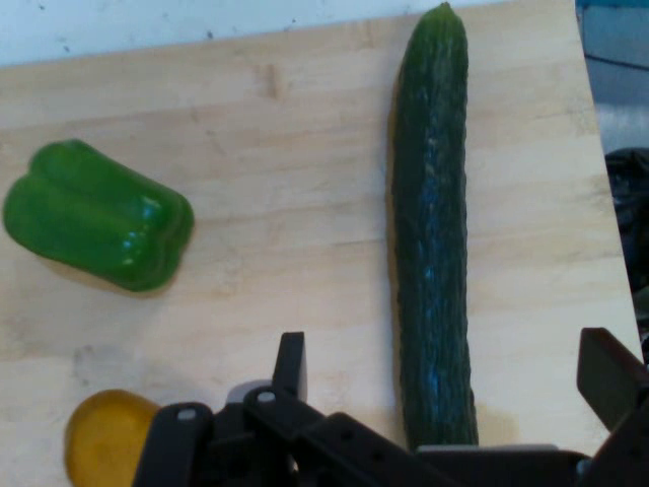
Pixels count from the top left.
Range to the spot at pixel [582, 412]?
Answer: 33.0 centimeters
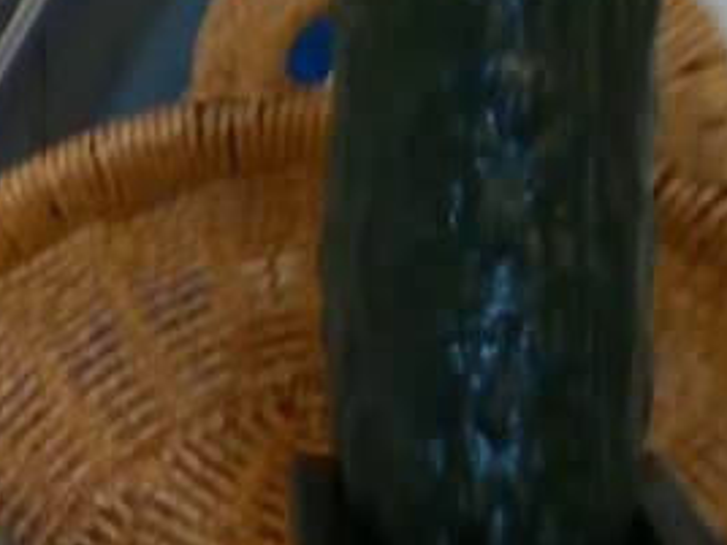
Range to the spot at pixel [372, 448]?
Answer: 16.2 centimeters
